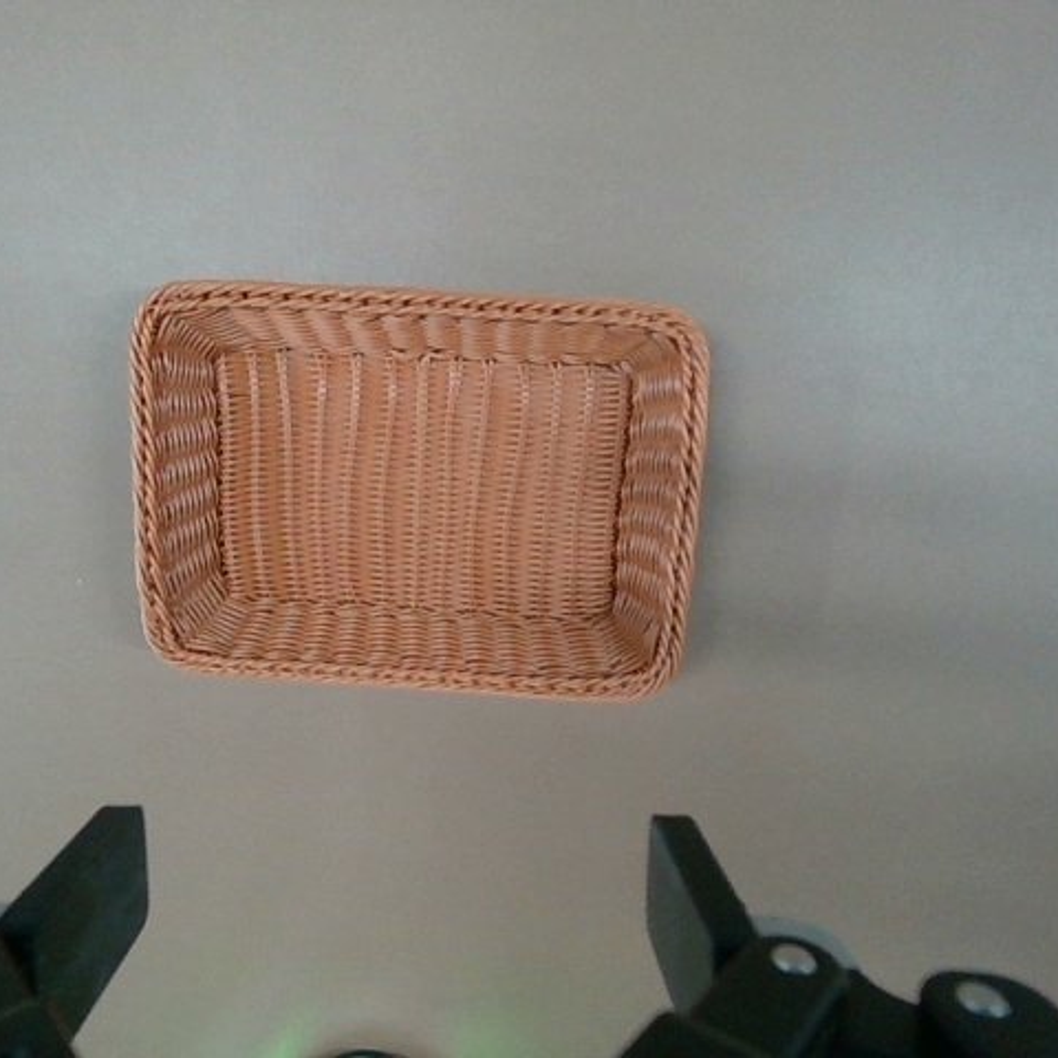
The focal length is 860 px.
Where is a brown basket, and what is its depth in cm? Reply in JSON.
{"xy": [404, 486], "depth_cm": 58.3}
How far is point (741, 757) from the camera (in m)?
0.619
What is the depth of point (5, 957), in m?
0.104
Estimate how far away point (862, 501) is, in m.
0.577
